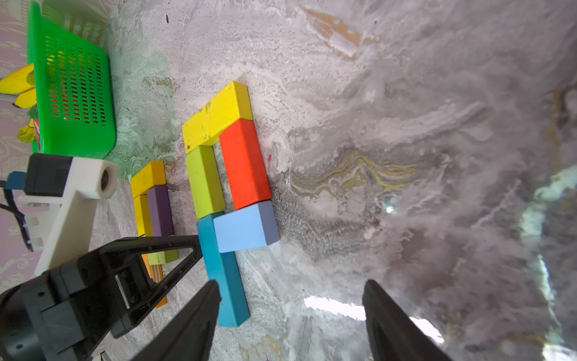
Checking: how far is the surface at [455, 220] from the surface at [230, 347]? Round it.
A string stretched from the surface at [455, 220] to the surface at [230, 347] would measure 22 cm.
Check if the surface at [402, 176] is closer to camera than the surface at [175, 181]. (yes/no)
yes
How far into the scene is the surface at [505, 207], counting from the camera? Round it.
Relative to the camera, the surface at [505, 207] sits at a depth of 8 cm.
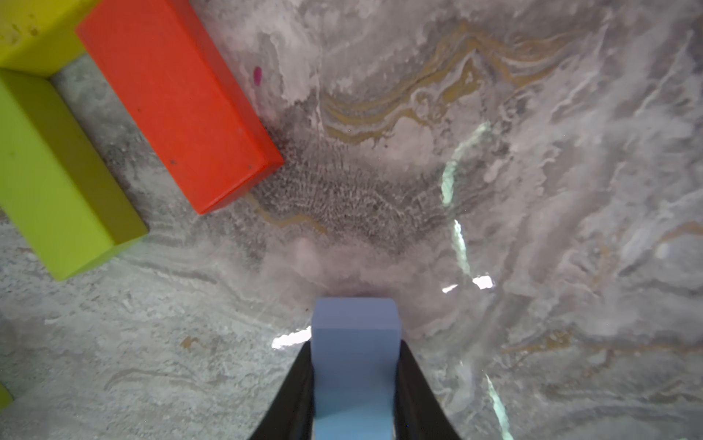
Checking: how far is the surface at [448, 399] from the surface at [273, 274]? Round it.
A string stretched from the surface at [448, 399] to the surface at [273, 274] would measure 9 cm.
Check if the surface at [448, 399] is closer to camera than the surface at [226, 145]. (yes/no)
no
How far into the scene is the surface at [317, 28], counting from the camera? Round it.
Relative to the camera, the surface at [317, 28] sits at a depth of 8 cm.
